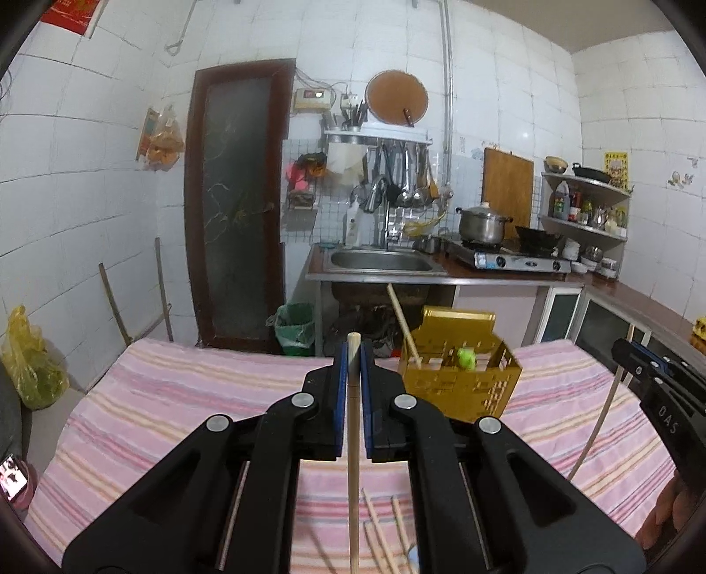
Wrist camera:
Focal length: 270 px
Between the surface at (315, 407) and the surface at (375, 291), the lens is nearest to the surface at (315, 407).
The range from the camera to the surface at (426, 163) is 1.41 meters.
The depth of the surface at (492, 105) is 1.36 meters.
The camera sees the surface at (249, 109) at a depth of 1.28 meters.
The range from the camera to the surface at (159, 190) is 1.35 meters.
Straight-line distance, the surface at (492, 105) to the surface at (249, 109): 1.54 meters.
